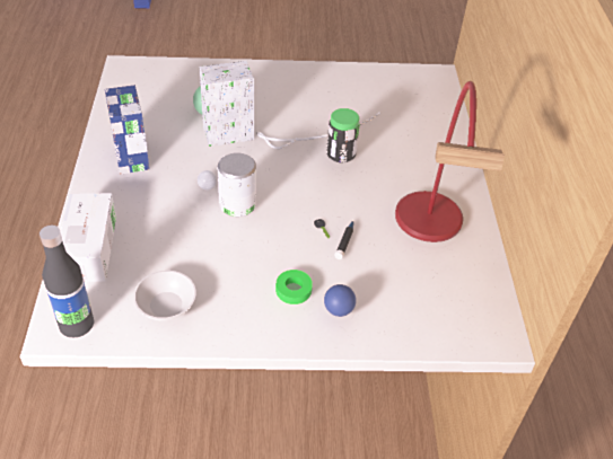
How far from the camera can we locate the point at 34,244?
2402mm

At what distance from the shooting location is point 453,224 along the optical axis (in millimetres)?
1469

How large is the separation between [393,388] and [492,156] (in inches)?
47.44

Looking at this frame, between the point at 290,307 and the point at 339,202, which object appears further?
the point at 339,202

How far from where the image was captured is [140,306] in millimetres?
1294

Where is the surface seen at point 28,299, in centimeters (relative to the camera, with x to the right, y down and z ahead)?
(-83.7, 21.1, 225.1)

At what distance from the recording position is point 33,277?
7.571ft

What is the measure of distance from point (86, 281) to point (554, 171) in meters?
0.828

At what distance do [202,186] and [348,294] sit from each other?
40.5cm

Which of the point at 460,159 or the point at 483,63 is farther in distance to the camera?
the point at 483,63

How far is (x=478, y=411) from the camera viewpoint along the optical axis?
161.7cm

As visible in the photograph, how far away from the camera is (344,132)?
1538 millimetres

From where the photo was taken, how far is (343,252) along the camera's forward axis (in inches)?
55.64

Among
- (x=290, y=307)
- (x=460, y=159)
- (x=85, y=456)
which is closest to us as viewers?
(x=460, y=159)

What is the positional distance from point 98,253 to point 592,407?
4.814 ft

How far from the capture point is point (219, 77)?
4.984 ft

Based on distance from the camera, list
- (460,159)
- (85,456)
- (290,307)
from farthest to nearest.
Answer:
1. (85,456)
2. (290,307)
3. (460,159)

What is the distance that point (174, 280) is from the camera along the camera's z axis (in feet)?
4.391

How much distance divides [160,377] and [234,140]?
2.639 feet

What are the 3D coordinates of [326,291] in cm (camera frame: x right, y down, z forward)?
(3.5, 10.8, 131.1)

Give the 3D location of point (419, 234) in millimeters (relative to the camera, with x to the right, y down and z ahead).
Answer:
(217, 9, 1449)

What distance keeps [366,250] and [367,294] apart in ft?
0.349
